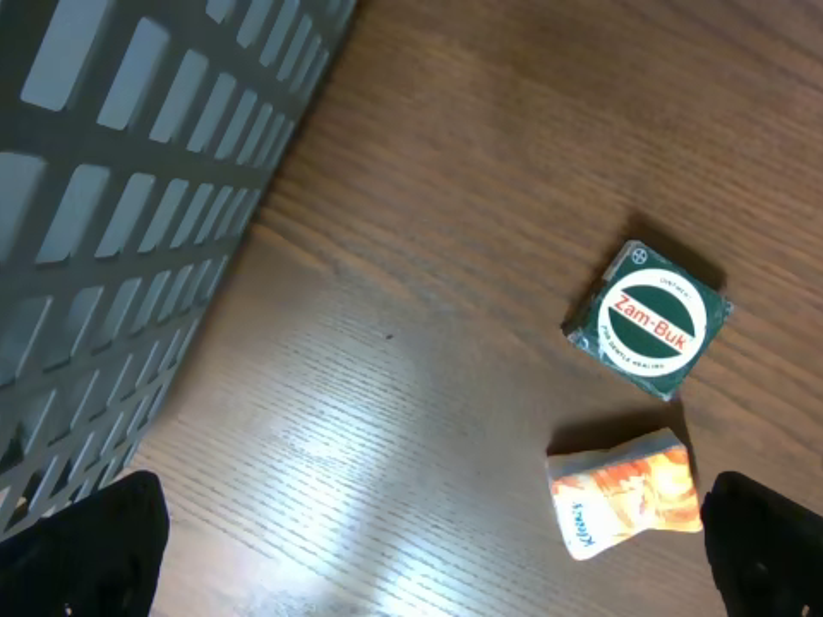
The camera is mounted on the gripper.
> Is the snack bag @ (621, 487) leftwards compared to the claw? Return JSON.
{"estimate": false}
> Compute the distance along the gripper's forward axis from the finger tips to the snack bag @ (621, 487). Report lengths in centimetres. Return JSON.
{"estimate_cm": 14.8}
